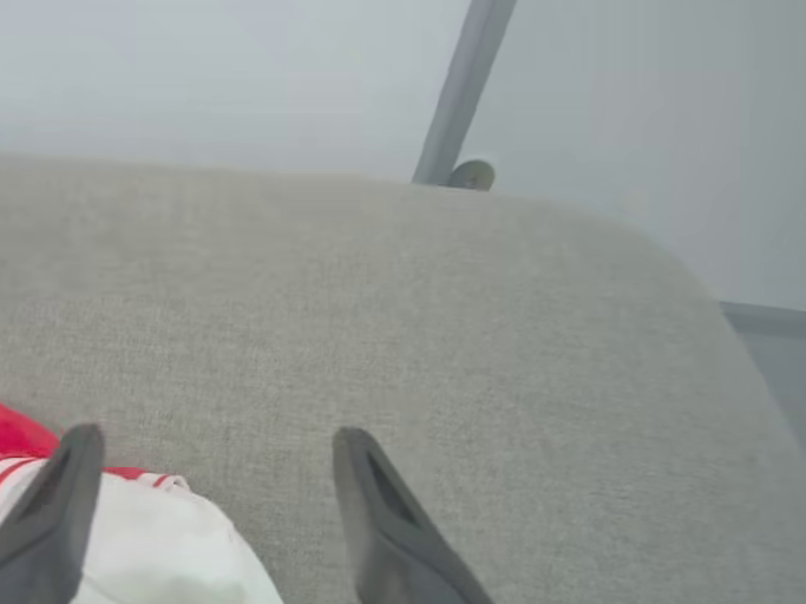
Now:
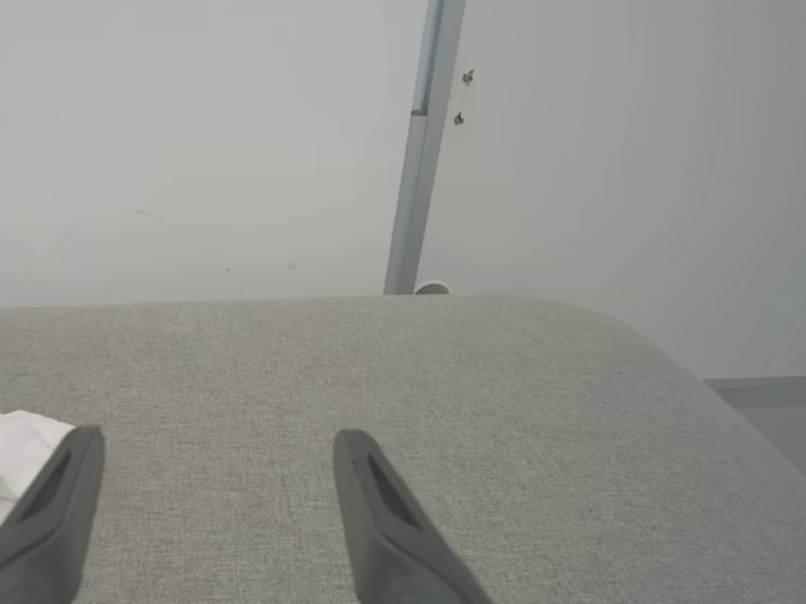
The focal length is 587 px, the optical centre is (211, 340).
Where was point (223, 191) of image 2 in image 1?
[239, 20]
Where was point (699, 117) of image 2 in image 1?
out of view
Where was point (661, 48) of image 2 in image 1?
out of view
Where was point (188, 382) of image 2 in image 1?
[147, 289]
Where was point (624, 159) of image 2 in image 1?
[743, 33]
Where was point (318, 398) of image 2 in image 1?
[291, 327]
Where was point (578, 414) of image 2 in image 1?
[585, 382]
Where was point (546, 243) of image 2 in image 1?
[618, 124]
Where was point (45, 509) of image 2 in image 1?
on the gripper
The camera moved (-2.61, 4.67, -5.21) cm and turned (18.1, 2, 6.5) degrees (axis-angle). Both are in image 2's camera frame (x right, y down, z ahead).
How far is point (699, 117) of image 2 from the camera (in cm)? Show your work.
Match in image 1: out of view, so can't triangulate
Depth ≈ 59.2 cm
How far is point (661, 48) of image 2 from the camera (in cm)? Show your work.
Match in image 1: out of view, so can't triangulate
Depth ≈ 55.6 cm
